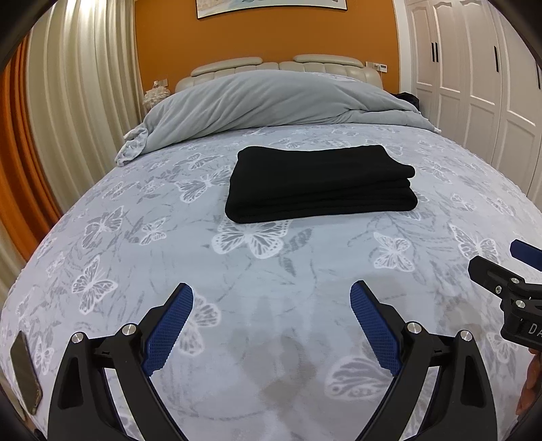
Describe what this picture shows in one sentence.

Black robotic grippers with blue tips reach over a bed with a pale butterfly-print cover, on which a folded black garment lies, in a bedroom with an orange wall and white wardrobe doors.

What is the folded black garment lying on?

The bed

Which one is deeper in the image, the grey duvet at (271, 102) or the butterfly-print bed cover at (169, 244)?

the grey duvet

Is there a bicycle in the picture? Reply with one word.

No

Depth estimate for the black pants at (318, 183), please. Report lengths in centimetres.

28.8 centimeters

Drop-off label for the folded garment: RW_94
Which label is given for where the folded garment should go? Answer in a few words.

RW_94

